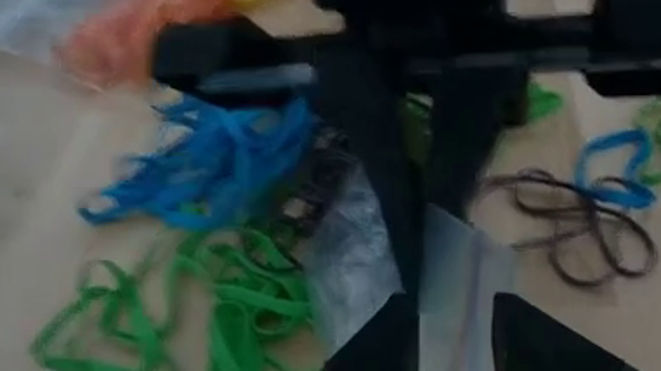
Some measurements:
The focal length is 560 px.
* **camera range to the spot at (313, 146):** 12 in
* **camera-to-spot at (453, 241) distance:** 7 in
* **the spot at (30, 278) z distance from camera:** 12 in
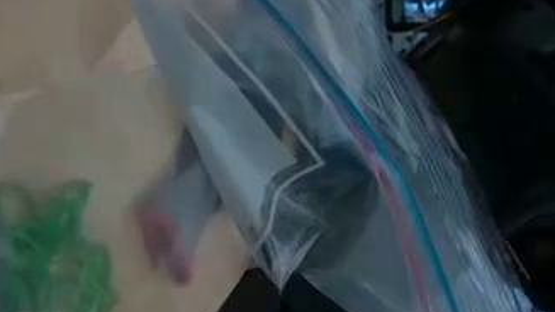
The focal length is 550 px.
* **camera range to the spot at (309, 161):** 5 in
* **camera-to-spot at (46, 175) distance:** 12 in
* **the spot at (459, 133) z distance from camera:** 6 in
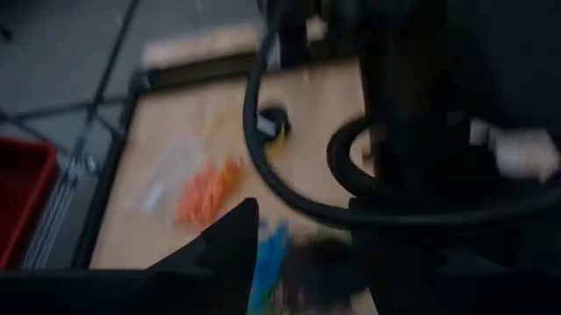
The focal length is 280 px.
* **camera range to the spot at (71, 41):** 91 in
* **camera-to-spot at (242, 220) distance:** 3 in
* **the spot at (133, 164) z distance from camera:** 21 in
